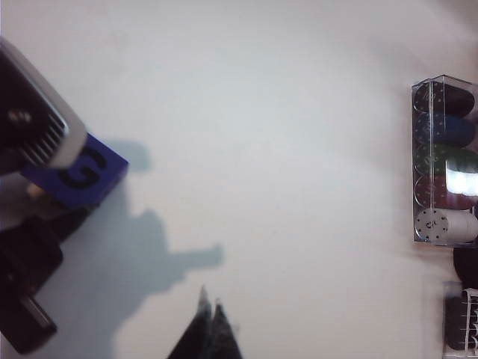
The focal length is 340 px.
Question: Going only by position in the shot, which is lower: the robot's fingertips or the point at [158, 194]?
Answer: the robot's fingertips

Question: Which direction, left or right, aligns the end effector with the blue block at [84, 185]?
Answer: left

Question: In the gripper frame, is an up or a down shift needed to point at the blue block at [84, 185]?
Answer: down

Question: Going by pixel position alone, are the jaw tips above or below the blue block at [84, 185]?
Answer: below

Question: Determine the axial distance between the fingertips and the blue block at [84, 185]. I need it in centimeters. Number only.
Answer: 14

